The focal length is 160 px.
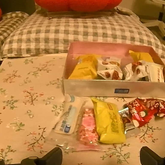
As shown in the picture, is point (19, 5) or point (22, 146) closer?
point (22, 146)

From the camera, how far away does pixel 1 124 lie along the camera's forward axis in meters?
0.28

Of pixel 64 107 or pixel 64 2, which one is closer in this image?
pixel 64 107

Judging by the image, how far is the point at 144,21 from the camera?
5.976 feet

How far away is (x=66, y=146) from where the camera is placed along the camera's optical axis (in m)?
0.24

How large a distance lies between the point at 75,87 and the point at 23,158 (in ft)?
0.56

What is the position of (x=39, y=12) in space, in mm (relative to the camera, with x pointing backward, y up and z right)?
(-683, 332, -205)

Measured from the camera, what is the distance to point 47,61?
450 mm

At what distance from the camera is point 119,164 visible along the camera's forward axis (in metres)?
0.22

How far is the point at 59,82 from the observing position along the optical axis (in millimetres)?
379

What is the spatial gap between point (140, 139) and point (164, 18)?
2.35 meters

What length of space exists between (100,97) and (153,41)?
308 millimetres

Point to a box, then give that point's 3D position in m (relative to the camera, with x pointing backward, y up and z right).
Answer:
(118, 90), at (-0.327, -0.015, 0.075)

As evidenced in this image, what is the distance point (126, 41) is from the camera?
483 millimetres

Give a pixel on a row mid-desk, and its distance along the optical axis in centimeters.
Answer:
(20, 100), 32.8 centimeters

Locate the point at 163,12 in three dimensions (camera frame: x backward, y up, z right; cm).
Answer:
(-161.2, 88.5, 91.8)

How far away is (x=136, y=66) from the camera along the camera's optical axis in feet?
1.08

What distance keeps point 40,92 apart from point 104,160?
8.09 inches

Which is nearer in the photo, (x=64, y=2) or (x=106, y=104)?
(x=106, y=104)
